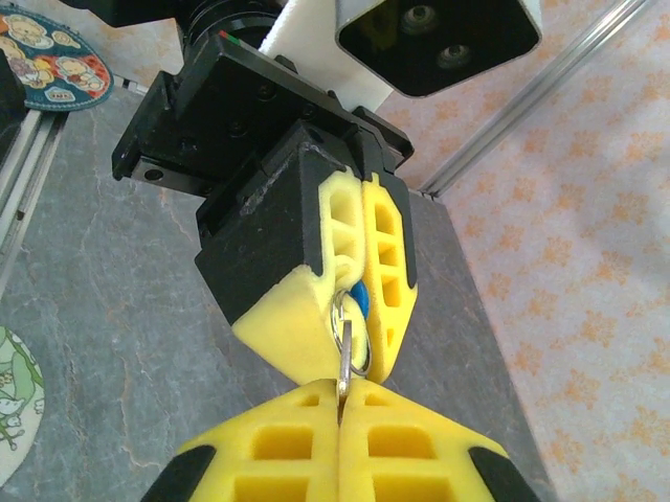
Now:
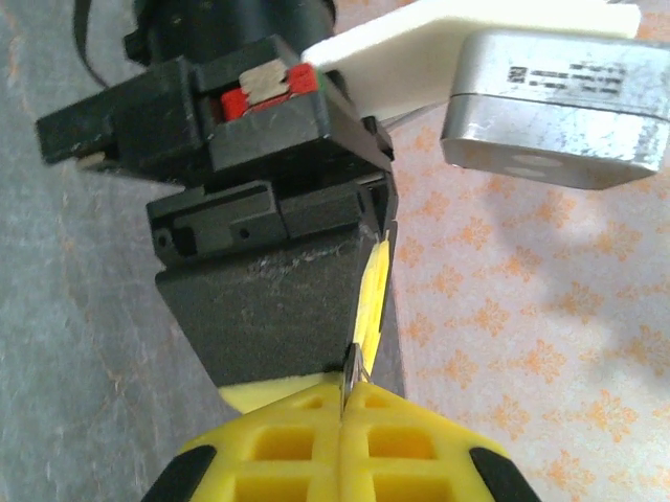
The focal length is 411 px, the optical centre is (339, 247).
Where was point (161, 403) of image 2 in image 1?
hidden
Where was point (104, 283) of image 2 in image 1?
hidden
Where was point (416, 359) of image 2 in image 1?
[531, 389]
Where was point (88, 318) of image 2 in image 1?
[231, 362]
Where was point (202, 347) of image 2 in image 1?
moved
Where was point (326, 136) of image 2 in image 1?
moved
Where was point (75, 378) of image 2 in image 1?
[228, 409]
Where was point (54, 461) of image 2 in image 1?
hidden
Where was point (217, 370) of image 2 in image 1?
moved
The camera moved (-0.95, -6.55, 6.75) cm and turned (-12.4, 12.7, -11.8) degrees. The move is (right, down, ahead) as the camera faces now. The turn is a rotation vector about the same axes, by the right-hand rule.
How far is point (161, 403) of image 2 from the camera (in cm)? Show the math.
Same point in image 1: hidden, so can't triangulate
Estimated depth ≈ 37.4 cm
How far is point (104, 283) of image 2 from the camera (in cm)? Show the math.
Same point in image 1: hidden, so can't triangulate
Estimated depth ≈ 36.4 cm
